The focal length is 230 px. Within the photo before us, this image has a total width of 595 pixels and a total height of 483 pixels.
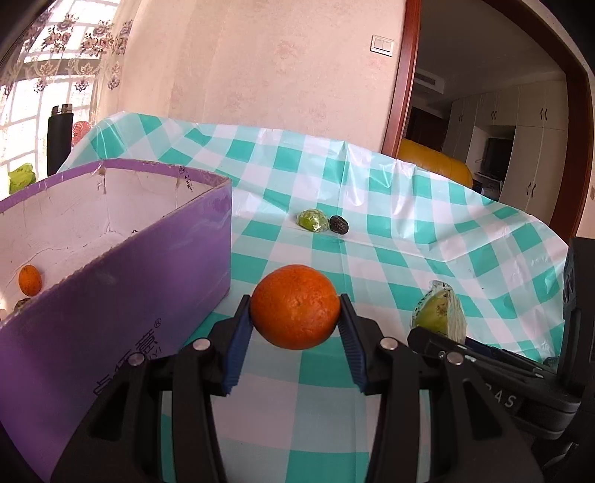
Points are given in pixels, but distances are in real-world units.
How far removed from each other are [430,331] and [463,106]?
427.2cm

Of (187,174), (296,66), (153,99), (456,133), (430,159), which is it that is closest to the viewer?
(187,174)

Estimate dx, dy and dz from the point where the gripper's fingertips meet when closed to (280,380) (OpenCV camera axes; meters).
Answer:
(-0.012, 0.072, 0.027)

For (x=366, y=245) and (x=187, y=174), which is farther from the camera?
(x=366, y=245)

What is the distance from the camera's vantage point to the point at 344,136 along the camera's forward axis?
80.7cm

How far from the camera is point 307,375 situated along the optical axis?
0.165 m

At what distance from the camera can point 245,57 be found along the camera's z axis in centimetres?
71.3

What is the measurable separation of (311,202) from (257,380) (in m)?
0.391

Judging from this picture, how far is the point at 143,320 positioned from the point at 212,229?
85 millimetres

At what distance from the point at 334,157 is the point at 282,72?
22.06 inches

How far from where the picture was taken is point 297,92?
760 mm

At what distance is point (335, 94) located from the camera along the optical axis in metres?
0.738

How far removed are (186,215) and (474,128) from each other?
3722 millimetres

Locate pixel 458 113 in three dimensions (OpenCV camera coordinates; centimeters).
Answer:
(276.1, -225.0, 270.7)

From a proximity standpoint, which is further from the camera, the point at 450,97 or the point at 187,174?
the point at 450,97

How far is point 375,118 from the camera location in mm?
749

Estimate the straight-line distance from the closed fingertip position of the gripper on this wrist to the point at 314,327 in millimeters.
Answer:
34

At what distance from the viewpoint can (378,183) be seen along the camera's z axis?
499 millimetres

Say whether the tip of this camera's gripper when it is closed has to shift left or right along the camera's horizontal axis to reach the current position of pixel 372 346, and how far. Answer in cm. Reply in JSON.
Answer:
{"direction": "right", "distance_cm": 2.9}

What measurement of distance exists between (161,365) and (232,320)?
0.038 m

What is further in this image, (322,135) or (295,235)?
(322,135)

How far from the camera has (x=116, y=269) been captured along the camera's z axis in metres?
0.078

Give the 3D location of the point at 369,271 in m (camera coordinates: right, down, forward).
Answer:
(0.107, 0.039, 0.326)

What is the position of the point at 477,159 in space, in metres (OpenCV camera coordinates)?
(2.606, -1.227, 2.372)

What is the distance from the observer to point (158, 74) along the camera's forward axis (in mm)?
573

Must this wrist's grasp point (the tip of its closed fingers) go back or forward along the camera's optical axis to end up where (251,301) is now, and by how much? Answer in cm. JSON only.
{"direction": "back", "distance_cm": 2.2}

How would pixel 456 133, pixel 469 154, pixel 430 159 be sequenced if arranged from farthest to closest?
pixel 456 133 > pixel 469 154 > pixel 430 159
